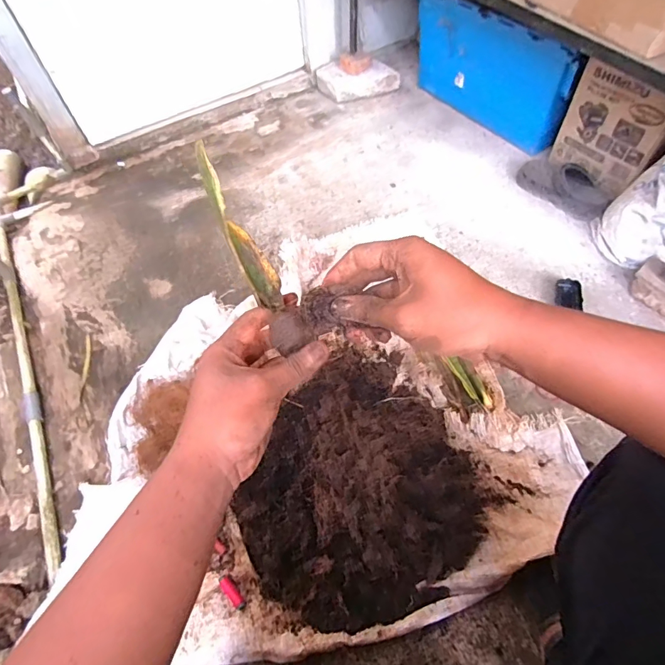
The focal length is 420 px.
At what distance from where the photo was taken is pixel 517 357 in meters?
0.29

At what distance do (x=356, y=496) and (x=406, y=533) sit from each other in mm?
95

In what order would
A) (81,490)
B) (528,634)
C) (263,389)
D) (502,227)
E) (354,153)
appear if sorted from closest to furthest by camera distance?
(263,389) < (528,634) < (81,490) < (502,227) < (354,153)

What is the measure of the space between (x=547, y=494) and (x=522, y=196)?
30.08 inches

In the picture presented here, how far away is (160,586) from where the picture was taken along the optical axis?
24.6 centimetres

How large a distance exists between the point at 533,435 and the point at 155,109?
1.41 m

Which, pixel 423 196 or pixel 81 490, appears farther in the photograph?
pixel 423 196

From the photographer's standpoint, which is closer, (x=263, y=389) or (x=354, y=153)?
(x=263, y=389)

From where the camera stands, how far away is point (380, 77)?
1382 mm

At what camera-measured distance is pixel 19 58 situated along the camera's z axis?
3.469 ft

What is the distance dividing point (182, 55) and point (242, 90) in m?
0.21

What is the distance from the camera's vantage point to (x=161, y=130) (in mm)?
1367

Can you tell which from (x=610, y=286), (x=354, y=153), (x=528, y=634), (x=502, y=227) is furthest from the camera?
(x=354, y=153)

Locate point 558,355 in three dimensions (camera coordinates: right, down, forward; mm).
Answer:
(147, 15, 274)

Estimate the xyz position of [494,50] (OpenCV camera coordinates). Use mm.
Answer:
(434, -758, 1136)

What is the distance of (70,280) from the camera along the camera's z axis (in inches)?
41.86

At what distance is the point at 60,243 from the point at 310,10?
3.363 ft

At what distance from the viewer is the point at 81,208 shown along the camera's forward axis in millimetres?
1201

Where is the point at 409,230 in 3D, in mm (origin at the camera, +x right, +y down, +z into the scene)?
(201, -266, 1102)

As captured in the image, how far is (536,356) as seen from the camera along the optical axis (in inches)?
11.08

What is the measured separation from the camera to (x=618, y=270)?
37.49 inches

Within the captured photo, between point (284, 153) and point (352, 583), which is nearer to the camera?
point (352, 583)

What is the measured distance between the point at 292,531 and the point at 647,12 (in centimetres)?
107.5
